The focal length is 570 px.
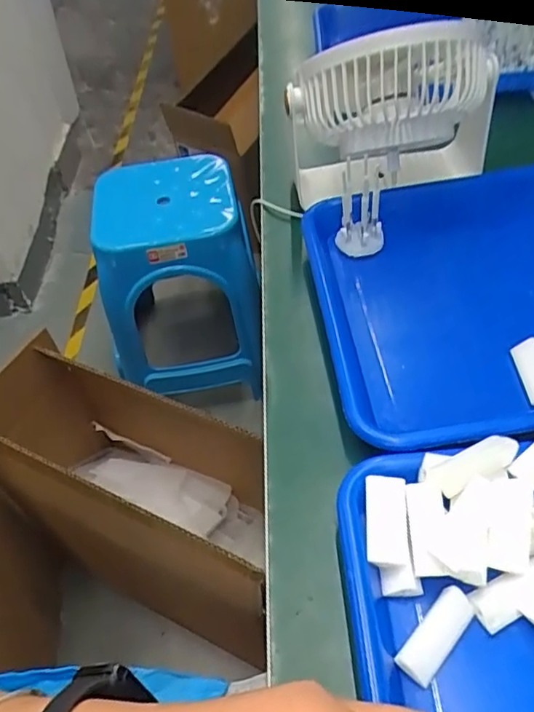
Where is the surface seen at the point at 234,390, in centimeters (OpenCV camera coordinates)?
(-7.1, 7.6, 125.3)

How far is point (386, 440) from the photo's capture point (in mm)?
340

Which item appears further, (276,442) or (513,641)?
(276,442)

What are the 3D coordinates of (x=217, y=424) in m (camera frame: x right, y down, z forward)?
(-0.081, 0.110, 0.921)

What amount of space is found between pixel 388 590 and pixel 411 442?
0.272 ft

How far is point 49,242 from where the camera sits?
5.402ft

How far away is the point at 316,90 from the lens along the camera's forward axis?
1.473ft

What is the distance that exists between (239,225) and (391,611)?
815 mm

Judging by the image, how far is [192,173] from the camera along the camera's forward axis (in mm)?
1057

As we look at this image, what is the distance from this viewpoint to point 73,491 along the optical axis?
70.0 centimetres

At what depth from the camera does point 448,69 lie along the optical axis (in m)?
0.410

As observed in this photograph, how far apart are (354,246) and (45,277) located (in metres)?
1.379

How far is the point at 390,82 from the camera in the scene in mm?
414

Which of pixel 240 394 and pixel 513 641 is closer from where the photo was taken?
pixel 513 641

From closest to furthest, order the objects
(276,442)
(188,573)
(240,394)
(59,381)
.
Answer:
(276,442)
(188,573)
(59,381)
(240,394)

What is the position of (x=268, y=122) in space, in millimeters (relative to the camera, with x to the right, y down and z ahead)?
(2, -260, 634)

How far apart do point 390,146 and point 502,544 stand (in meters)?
0.313

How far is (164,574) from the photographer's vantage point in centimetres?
72.0

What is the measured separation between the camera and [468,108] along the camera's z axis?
0.449 m

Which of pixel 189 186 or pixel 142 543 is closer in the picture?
pixel 142 543

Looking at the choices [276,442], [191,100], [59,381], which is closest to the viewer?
[276,442]

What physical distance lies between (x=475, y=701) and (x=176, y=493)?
2.370 ft

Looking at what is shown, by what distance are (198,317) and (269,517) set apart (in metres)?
1.247
